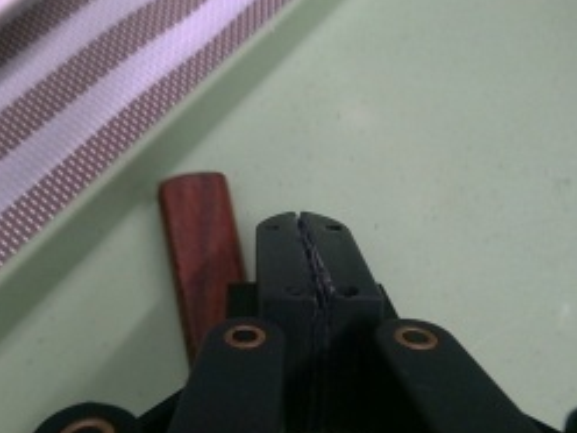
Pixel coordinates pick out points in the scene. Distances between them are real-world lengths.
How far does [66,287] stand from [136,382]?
1.04 inches

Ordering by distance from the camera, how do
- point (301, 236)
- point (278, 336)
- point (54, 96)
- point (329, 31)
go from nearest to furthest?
point (278, 336) → point (301, 236) → point (54, 96) → point (329, 31)

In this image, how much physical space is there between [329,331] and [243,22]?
112 mm

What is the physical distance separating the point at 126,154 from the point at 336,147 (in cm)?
5.5

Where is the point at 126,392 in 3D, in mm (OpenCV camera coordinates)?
(-34, 37, 103)

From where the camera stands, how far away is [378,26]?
0.161 meters

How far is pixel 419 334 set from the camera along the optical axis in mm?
73

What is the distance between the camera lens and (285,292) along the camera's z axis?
0.252 ft

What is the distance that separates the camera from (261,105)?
139 millimetres

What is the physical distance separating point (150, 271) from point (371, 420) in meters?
0.062

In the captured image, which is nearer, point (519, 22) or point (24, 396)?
point (24, 396)

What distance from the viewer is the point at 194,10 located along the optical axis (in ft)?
0.502

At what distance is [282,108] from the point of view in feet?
0.461

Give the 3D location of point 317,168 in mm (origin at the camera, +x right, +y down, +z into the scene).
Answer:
(7, -13, 135)

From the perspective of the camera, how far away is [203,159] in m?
0.129

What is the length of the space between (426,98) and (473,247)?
4.7cm

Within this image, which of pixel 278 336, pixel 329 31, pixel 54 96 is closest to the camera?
pixel 278 336

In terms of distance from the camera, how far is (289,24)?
14.6cm

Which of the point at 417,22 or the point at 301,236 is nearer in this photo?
the point at 301,236

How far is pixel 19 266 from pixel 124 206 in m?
0.027

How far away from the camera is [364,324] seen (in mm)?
76

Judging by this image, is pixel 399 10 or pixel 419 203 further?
pixel 399 10

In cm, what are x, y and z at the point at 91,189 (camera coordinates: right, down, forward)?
(-4.4, -0.6, 11.1)
